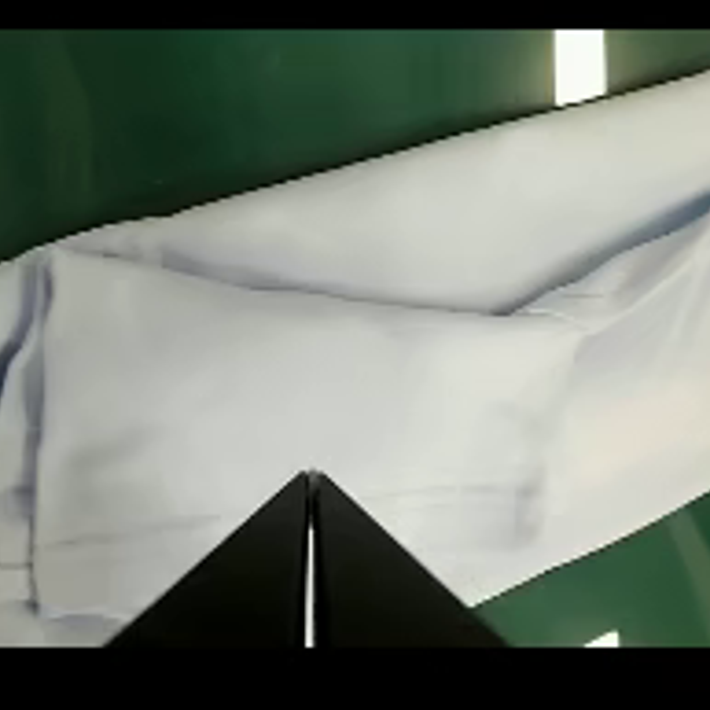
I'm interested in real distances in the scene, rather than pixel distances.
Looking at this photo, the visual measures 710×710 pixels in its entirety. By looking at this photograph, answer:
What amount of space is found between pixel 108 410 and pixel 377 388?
3.88 inches

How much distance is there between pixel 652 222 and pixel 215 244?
0.604 ft

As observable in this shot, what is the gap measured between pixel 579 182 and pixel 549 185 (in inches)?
0.53

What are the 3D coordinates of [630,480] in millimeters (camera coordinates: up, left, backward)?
(-55, -121, -395)

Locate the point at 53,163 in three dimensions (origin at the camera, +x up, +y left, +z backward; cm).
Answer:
(6.0, 9.4, -27.0)

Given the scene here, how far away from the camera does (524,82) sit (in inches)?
13.28

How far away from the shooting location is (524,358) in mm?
354

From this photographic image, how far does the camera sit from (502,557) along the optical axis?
376 mm

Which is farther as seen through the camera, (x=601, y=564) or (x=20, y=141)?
(x=601, y=564)

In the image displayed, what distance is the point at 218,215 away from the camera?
0.29 metres

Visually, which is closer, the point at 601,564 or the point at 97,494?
the point at 97,494

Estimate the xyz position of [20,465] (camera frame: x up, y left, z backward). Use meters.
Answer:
(-0.036, 0.109, -0.284)

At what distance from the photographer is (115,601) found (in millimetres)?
307

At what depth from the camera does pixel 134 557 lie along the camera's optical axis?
1.001 ft

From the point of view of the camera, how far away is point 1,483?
0.28 meters

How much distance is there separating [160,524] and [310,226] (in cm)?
11.7

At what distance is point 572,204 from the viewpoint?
1.143 ft

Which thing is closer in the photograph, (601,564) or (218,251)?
(218,251)

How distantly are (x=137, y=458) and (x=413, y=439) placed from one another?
106 millimetres

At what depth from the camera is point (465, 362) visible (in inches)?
13.55

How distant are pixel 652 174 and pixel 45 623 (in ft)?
0.94
